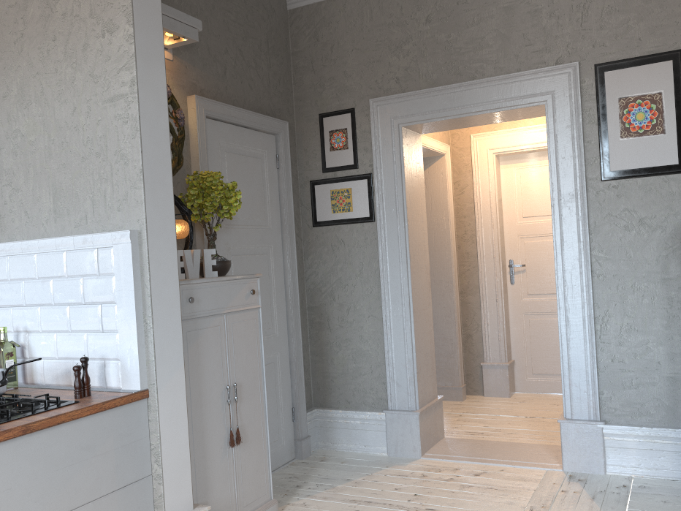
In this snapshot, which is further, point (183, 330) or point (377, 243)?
point (377, 243)

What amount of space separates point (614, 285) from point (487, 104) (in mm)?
1329

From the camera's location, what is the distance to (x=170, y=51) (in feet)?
11.7

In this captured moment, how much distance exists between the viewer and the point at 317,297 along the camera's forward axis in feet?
15.1

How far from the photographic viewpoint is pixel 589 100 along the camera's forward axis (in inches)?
146

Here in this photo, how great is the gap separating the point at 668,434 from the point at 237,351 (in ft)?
7.88

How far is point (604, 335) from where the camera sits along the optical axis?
3706 millimetres

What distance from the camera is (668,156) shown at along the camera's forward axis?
352 cm

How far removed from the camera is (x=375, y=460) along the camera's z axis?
14.0 ft

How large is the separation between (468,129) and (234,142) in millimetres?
2677

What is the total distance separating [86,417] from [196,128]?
1.77m

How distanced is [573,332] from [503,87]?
1.54 metres

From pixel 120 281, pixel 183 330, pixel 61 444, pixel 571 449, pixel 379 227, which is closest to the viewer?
pixel 61 444

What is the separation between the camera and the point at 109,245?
2.74 metres

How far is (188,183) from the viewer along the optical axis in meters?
3.27

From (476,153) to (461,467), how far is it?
117 inches

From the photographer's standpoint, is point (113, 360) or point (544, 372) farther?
point (544, 372)

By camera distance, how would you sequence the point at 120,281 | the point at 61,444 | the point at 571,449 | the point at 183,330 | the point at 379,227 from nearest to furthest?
the point at 61,444 < the point at 120,281 < the point at 183,330 < the point at 571,449 < the point at 379,227

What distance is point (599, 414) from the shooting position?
371 cm

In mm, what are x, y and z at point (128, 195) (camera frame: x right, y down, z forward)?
(-886, -250, 2743)

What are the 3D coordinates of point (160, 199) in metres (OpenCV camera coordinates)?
(-0.76, -0.24, 2.78)

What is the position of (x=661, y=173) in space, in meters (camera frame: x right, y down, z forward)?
(1.78, -0.45, 3.53)

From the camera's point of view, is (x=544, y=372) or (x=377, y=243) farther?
(x=544, y=372)
